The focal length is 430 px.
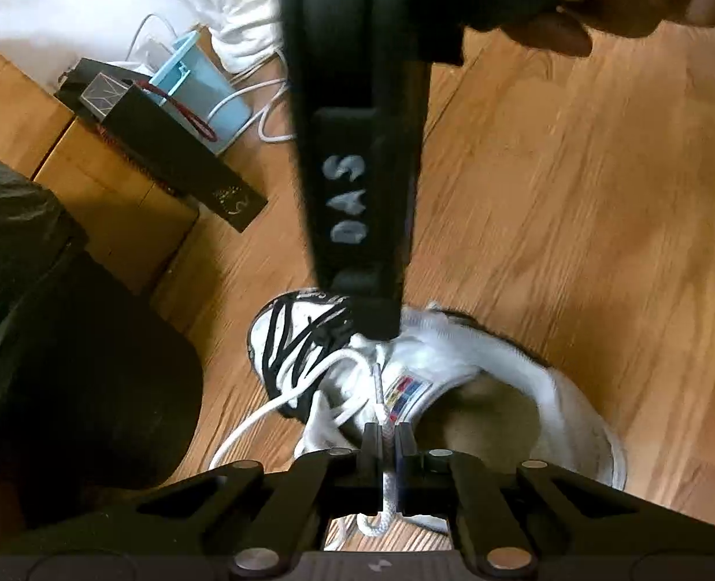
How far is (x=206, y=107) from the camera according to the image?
23.36 inches

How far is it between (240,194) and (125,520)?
1.478 ft

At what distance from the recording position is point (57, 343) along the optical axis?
0.260 m

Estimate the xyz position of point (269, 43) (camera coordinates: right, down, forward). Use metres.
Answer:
(-0.179, -0.495, 0.750)

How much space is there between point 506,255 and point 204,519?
0.285 m

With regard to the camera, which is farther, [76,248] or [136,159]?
[136,159]

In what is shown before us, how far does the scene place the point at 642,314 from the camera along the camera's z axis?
0.232m

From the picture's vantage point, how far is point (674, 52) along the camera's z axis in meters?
0.308

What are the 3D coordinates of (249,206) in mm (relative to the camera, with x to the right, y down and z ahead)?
(-126, -100, 490)

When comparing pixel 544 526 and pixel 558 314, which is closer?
pixel 544 526

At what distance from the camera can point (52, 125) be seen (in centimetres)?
39.5

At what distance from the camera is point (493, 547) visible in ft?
0.187

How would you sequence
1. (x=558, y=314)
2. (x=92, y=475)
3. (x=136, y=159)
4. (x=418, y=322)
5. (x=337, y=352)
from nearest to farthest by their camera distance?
(x=418, y=322) → (x=337, y=352) → (x=558, y=314) → (x=92, y=475) → (x=136, y=159)

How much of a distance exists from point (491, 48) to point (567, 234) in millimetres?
295

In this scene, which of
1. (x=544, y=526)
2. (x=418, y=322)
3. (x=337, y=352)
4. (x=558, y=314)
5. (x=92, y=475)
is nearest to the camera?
(x=544, y=526)

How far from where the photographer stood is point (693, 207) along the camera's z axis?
240 millimetres

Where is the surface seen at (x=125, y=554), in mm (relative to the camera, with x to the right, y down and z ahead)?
(-39, 41, 53)

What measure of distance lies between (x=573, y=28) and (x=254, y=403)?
1.170 feet

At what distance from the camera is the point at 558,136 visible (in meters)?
0.333

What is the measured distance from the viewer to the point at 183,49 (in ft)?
1.711

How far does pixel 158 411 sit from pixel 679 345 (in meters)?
0.411

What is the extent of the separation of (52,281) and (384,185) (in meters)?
0.284

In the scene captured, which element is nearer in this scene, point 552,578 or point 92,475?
point 552,578
